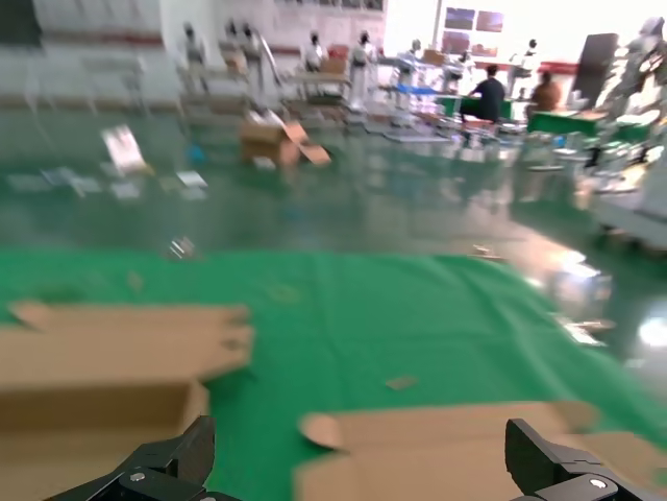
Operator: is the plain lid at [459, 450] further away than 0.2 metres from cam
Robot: Yes
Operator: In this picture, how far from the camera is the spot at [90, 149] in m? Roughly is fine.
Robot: 4.4 metres
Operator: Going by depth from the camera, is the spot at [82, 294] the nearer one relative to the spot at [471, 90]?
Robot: Yes
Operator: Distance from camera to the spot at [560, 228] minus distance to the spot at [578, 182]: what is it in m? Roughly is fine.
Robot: -1.2 metres
